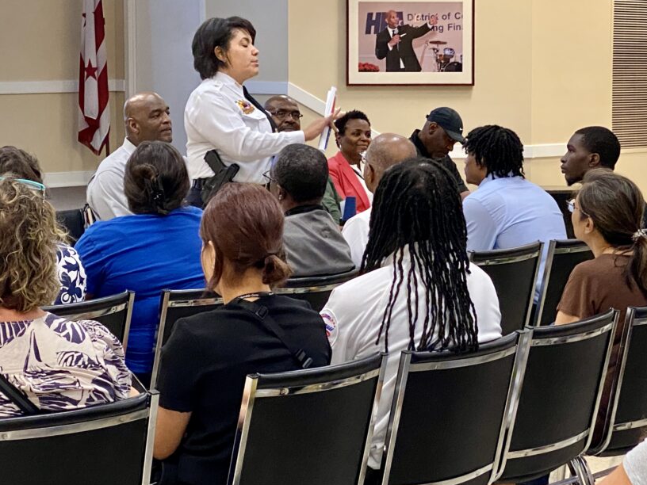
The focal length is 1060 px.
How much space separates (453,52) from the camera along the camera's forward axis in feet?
26.0

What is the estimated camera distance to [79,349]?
2.12 m

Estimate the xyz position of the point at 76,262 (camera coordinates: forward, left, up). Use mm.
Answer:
(3137, 727, -59)

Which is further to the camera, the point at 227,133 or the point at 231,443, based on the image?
the point at 227,133

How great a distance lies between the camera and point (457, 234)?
2.64m

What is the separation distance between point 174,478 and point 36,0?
632 cm

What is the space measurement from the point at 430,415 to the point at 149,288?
3.92 feet

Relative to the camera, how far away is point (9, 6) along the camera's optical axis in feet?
25.4

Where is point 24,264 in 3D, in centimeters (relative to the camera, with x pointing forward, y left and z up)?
(213, 60, -4)

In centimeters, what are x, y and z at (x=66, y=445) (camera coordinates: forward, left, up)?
(189, 45, -36)

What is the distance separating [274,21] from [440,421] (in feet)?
18.4

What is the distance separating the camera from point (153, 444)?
205 centimetres

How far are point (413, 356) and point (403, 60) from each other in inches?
226

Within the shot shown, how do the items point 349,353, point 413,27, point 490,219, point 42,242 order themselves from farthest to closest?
1. point 413,27
2. point 490,219
3. point 349,353
4. point 42,242

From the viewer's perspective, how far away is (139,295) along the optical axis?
331 centimetres

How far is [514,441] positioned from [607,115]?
6.52 metres

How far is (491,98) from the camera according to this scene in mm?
8074

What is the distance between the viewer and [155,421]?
2.05 meters

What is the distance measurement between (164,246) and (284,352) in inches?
45.9

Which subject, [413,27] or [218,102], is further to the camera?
[413,27]

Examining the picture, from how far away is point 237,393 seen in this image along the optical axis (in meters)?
2.18

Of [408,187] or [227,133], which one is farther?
[227,133]

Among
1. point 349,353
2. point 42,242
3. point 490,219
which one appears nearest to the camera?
point 42,242
